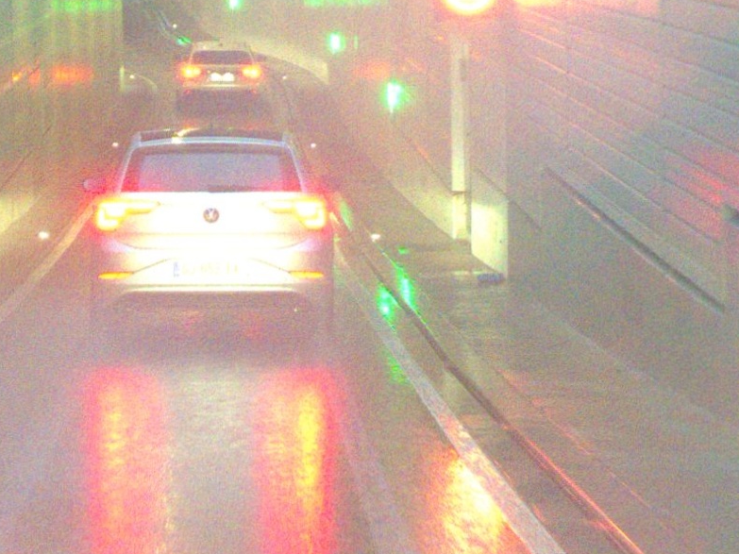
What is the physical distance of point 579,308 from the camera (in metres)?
24.1

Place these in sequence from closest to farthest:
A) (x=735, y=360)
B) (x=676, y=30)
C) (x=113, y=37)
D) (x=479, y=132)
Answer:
(x=735, y=360)
(x=676, y=30)
(x=113, y=37)
(x=479, y=132)

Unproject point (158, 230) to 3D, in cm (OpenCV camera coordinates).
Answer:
(-139, -30, 2123)

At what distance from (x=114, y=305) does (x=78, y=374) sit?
1.69 ft

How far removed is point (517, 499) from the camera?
1395cm

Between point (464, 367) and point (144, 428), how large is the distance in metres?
2.14

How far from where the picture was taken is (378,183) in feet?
69.7

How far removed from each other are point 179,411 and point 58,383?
2.65 ft

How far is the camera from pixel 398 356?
21.3 metres

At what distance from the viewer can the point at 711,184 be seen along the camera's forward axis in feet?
55.8

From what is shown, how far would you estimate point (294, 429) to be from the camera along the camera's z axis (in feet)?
70.0

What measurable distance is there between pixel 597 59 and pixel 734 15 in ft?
21.2

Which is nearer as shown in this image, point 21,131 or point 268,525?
point 268,525

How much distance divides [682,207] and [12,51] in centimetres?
1585

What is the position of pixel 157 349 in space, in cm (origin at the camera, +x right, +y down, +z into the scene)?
(-140, 47, 2128)

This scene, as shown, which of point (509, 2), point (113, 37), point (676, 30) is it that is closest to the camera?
point (676, 30)

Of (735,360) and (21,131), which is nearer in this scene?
(735,360)

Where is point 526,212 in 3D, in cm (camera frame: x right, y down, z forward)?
(138, -57, 2865)

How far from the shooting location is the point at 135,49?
21.1 metres

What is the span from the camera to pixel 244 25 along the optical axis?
21.1 m

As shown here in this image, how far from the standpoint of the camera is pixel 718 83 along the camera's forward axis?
16692 mm

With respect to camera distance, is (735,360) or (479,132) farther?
(479,132)

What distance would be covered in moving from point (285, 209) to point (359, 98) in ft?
2.87
